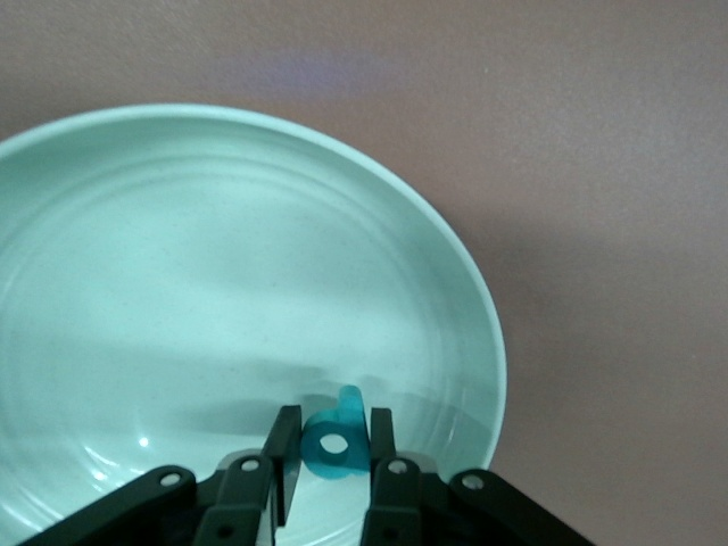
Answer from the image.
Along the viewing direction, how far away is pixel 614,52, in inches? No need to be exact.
About 6 in from the camera.
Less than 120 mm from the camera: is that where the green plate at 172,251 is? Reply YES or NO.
NO
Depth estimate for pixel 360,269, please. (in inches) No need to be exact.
6 in from the camera.
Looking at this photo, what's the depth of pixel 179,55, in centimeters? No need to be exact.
13 cm, roughly.
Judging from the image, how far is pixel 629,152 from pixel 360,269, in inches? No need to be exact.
Around 4 in, point to point.
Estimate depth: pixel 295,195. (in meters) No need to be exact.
Somewhere near 0.14 m.
